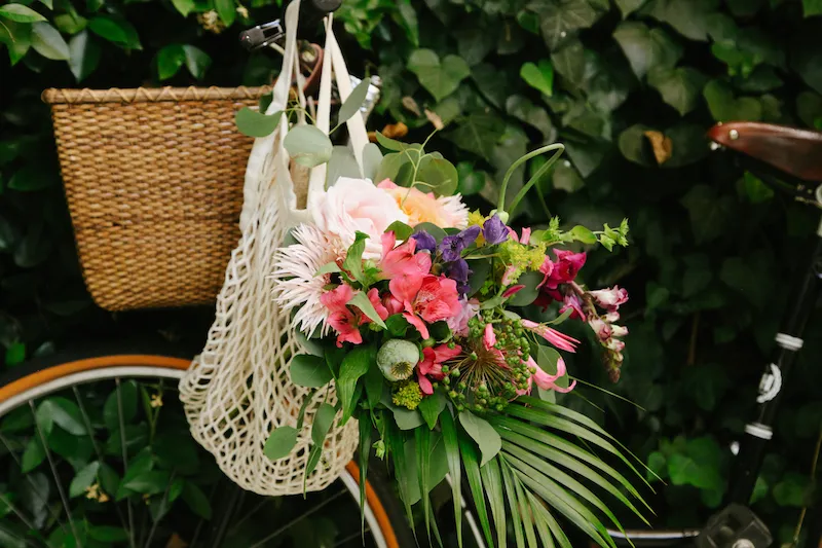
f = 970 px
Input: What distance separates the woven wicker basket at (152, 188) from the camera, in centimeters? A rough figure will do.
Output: 107 cm.
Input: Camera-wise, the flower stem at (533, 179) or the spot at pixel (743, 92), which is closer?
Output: The flower stem at (533, 179).
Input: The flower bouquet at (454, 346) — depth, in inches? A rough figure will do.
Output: 33 in.
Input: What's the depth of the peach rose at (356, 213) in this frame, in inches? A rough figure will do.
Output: 33 in.
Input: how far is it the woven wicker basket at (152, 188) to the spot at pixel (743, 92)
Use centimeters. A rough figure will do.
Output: 88 cm.
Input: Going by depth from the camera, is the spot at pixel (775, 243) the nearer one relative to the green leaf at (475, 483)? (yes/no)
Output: No.
